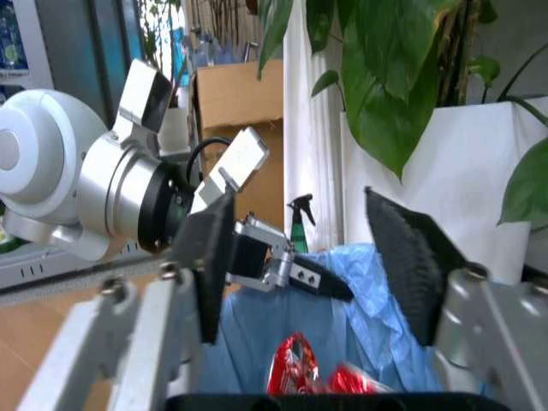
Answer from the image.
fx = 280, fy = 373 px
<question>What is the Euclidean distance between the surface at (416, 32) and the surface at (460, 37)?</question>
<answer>roughly 19.0 cm</answer>
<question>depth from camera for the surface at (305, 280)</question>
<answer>Around 25.3 cm.</answer>
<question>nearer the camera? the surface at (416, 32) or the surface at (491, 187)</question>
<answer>The surface at (416, 32) is closer.</answer>
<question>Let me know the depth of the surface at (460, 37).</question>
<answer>Somewhere near 44.6 cm.</answer>
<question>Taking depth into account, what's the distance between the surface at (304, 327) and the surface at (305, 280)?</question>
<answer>It's about 3.8 cm.</answer>
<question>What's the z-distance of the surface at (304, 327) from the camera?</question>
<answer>The depth is 26.4 cm.</answer>
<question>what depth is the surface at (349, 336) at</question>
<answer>Roughly 26.3 cm.</answer>
